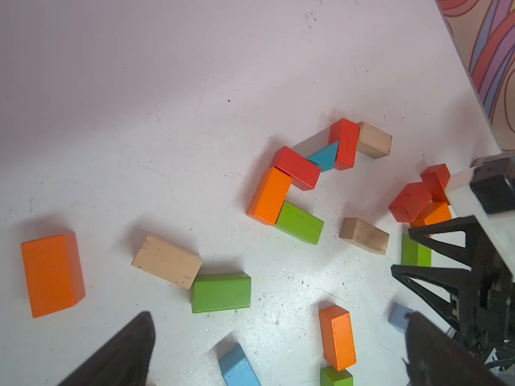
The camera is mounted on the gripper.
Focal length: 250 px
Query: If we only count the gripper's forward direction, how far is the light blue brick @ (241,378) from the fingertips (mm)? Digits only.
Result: 85
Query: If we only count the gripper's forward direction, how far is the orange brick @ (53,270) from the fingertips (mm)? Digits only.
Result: 97
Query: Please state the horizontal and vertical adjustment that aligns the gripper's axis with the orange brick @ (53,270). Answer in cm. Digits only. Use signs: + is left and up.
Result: [18.9, -7.0]
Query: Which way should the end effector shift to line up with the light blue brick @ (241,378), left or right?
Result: left
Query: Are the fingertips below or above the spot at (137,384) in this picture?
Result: above
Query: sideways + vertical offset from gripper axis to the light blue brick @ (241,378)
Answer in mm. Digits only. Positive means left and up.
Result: [36, -199]
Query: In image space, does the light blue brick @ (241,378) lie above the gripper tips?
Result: no
